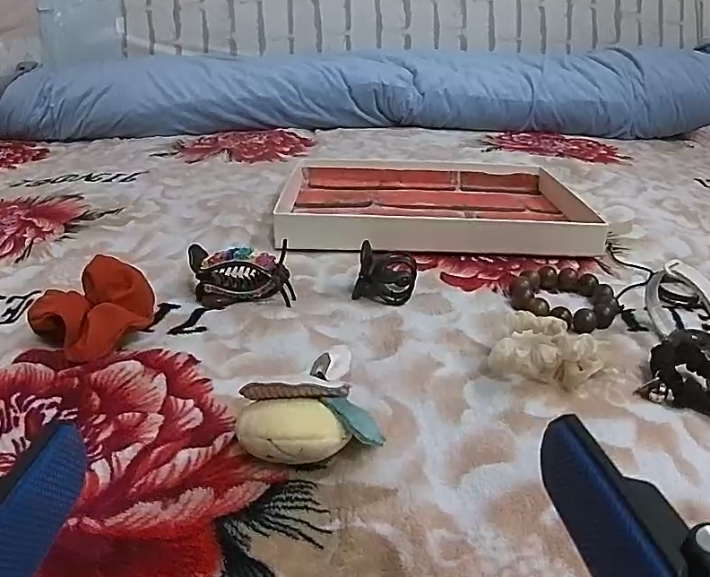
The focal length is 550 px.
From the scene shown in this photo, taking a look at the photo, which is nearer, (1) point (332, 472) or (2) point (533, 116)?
(1) point (332, 472)

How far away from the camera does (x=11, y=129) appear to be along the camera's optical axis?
108.1 centimetres

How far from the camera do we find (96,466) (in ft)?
0.809

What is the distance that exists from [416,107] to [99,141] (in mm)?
691

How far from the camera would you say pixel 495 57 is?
1193 mm

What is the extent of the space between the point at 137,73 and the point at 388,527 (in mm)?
1161

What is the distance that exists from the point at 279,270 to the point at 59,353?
0.589 feet

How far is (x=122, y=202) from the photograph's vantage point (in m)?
0.669

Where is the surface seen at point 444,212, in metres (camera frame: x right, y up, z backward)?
(0.103, 0.086, -0.629)

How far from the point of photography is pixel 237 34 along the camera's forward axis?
1415 mm

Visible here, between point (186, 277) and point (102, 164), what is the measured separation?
1.862 feet

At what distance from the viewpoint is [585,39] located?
142.2 cm

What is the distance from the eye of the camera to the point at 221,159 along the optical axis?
0.866m

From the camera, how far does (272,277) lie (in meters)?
0.426

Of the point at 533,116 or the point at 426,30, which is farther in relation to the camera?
the point at 426,30

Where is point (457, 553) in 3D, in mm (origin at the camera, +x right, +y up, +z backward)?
(44, -109, -208)

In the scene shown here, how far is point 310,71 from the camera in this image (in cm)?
109.8

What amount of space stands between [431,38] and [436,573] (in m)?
1.487

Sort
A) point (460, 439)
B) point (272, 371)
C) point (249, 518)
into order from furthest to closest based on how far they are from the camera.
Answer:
point (272, 371)
point (460, 439)
point (249, 518)

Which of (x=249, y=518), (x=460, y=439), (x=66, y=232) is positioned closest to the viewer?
(x=249, y=518)

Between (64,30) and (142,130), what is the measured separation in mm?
636

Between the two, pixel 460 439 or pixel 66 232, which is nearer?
pixel 460 439

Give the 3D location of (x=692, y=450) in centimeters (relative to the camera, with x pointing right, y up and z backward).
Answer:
(18.5, -8.9, -25.3)
